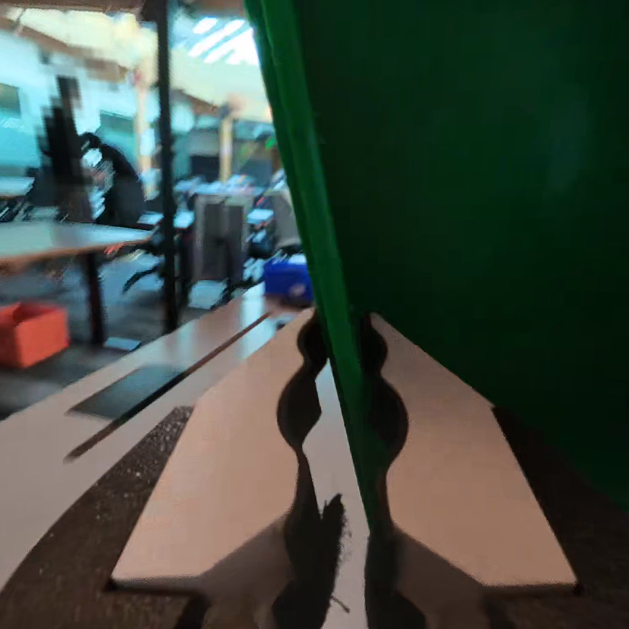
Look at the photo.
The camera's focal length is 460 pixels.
Q: between the point at [33, 291] and the point at [518, 156] which is further from camera
A: the point at [33, 291]
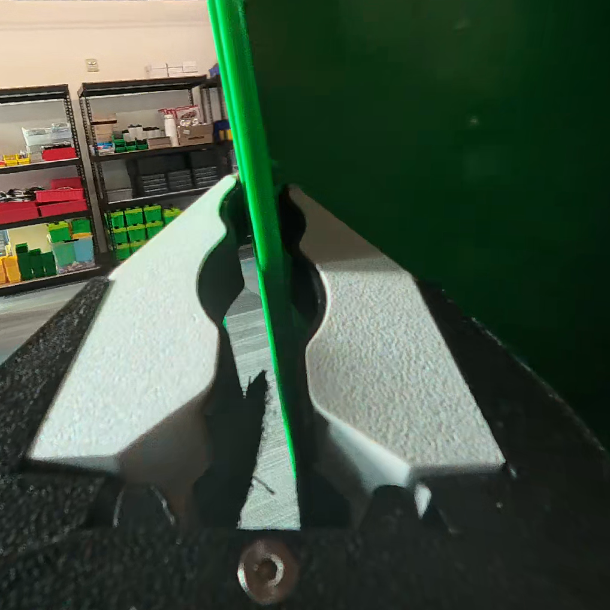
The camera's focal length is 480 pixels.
Q: between the point at [97, 168] and the point at [555, 460] which is further from camera
A: the point at [97, 168]
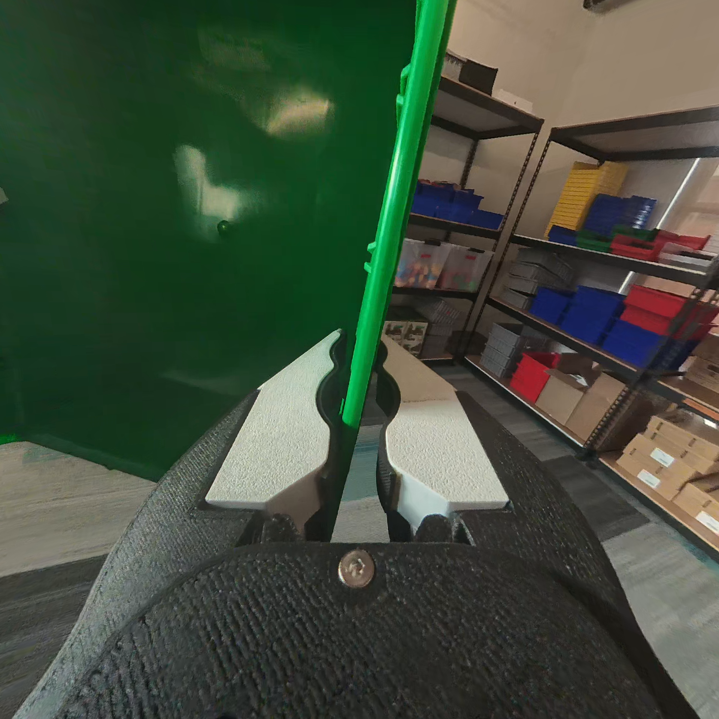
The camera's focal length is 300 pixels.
Q: between the point at [713, 278] and the point at [715, 621] which is further from camera
A: the point at [713, 278]
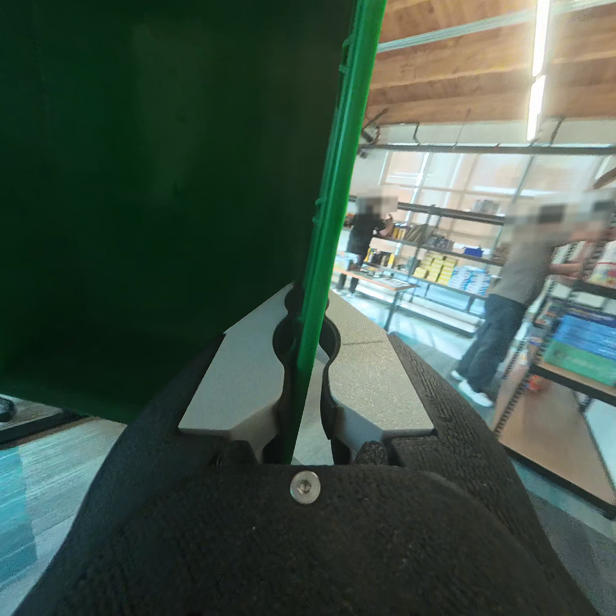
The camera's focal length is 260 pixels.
Q: between the point at [546, 417] and the point at [249, 242] which is further from camera
A: the point at [546, 417]
